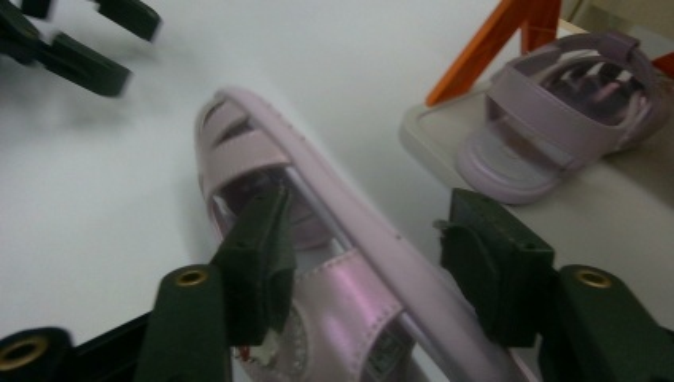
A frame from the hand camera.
closer to camera: the surface at (120,43) or the surface at (186,250)? -> the surface at (186,250)
Where in the image can you see an orange leg? If something is missing from the image, reply "N/A". -> (487,45)
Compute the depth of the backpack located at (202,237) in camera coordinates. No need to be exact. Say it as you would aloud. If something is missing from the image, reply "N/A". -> N/A
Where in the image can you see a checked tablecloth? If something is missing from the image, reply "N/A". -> N/A
